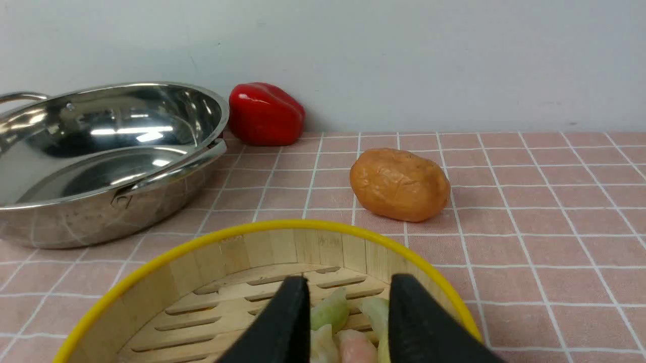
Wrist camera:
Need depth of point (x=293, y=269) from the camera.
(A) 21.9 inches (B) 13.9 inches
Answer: B
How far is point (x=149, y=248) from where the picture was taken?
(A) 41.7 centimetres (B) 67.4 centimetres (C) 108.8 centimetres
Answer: A
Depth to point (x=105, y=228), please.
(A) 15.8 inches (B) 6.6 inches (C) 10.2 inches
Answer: A
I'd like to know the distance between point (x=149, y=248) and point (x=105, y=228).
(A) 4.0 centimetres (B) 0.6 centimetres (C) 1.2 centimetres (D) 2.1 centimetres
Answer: A
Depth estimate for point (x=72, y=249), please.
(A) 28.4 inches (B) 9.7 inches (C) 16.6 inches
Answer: C
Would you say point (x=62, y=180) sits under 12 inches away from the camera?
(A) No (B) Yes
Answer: A
